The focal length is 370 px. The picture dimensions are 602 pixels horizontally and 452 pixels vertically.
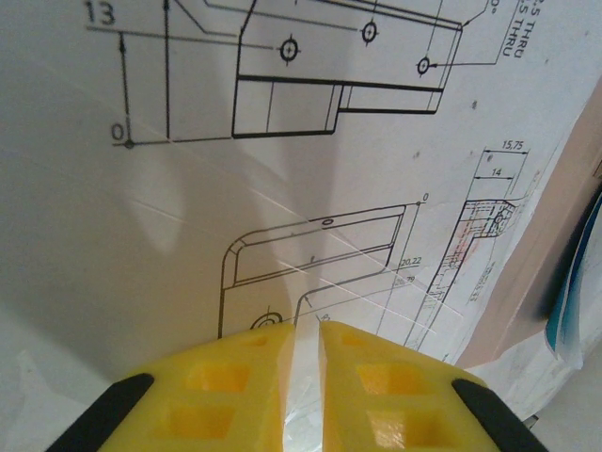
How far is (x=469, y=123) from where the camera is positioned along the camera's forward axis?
87 millimetres

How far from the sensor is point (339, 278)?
3.57 inches

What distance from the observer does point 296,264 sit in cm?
8.0

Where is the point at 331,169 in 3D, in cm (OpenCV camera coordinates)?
(0.6, -1.1, 7.2)

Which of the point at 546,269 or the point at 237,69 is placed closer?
the point at 237,69

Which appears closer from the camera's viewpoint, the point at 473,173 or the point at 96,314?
the point at 96,314

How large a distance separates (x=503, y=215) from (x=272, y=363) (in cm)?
9.3

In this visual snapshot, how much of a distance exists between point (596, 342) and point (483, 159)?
565mm

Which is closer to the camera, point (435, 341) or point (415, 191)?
point (415, 191)

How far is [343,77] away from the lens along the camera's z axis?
63mm

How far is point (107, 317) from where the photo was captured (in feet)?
0.203

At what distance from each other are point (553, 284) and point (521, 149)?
12.6cm

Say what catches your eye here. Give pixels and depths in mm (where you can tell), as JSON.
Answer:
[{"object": "files", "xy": [188, 207], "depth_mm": 59}, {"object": "blue sheet", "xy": [564, 301]}]

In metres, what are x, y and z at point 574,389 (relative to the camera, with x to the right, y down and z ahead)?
(0.401, 0.240, 0.532)

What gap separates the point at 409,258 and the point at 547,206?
0.073 meters

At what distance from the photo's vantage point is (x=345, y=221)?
0.269 feet

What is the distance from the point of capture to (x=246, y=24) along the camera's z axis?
0.050 metres

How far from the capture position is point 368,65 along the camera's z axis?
65 millimetres
